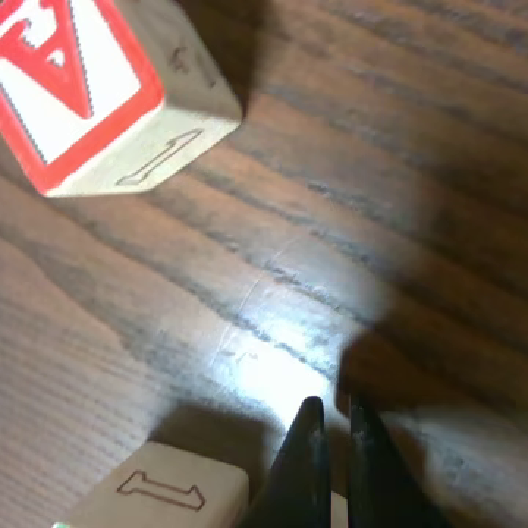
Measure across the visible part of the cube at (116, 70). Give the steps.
Real size: about 4.0 cm
Edge pixels: (4, 139), (191, 25)
Size in the image = sqrt((191 - 4)^2 + (139 - 25)^2) = 219 px
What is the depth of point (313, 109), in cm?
9.6
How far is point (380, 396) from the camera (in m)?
0.10
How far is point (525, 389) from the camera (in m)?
0.09
